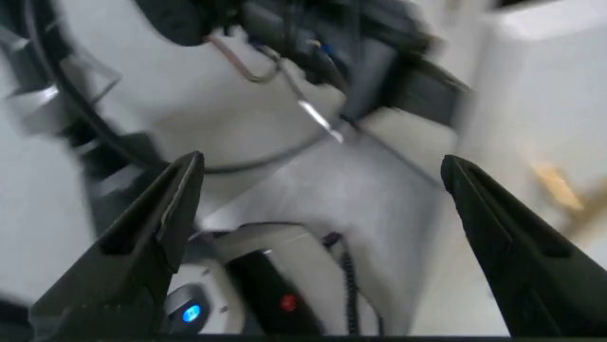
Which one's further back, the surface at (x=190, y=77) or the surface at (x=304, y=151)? The surface at (x=304, y=151)
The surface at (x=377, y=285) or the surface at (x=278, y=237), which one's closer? The surface at (x=278, y=237)
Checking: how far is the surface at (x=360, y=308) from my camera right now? 61.2 centimetres
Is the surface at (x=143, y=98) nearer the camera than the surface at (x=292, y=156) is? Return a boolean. True
